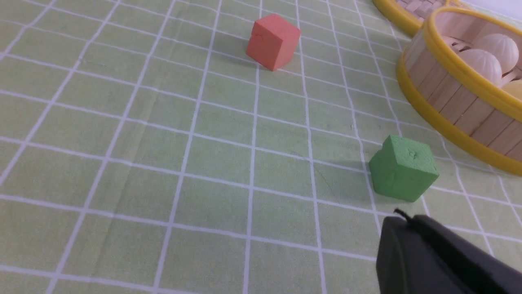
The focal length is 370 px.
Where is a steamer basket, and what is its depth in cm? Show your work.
Pixel: (470, 110)
Edges: (403, 91), (504, 91)
Size in pixels = 504 - 403 = 101 px
Actual size: about 9.7 cm
Depth = focal length * actual size / size in pixels = 370 * 9.7 / 101 = 35.5 cm
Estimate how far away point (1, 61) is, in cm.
26.3
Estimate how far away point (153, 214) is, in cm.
21.9
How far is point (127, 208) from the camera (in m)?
0.22
